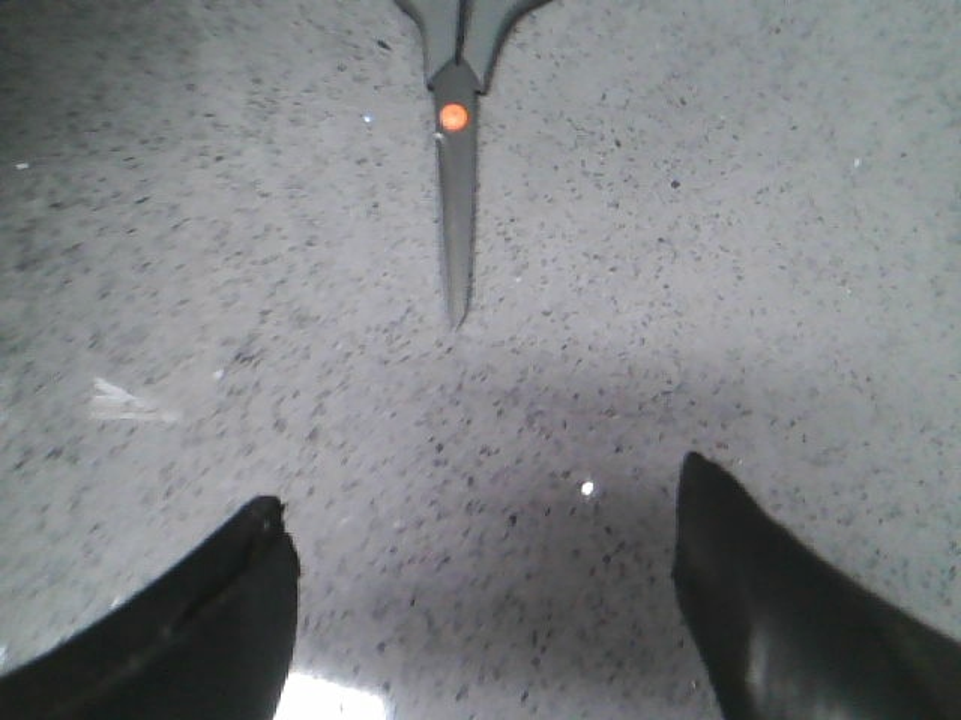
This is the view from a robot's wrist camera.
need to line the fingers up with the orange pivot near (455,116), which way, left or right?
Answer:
left
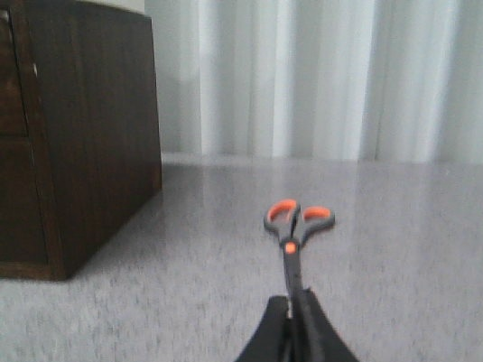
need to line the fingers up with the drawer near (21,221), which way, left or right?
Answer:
left
